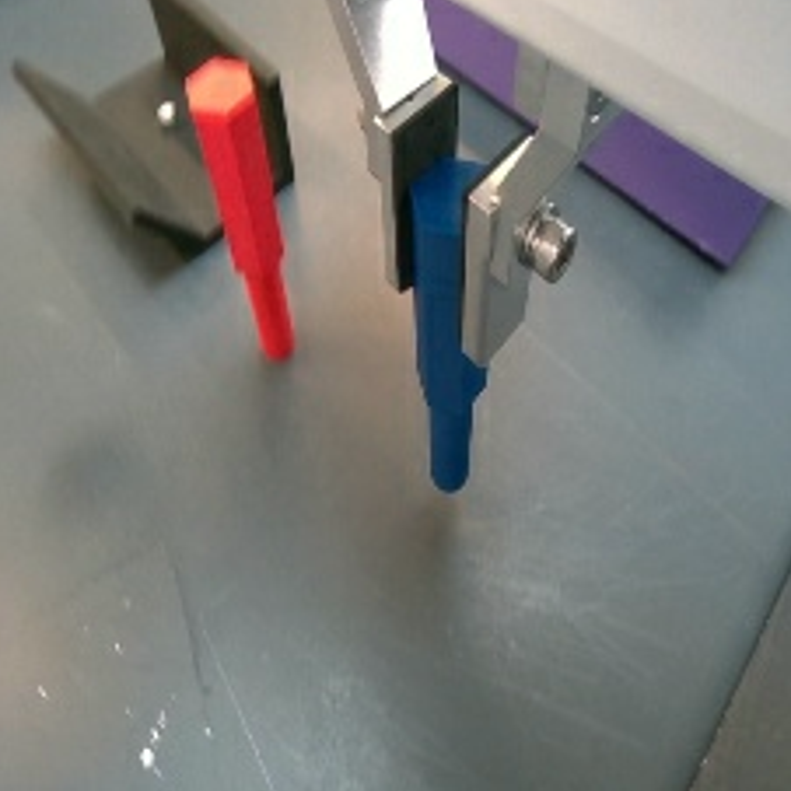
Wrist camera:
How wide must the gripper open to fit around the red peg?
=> 2 centimetres
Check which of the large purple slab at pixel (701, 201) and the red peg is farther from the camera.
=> the large purple slab
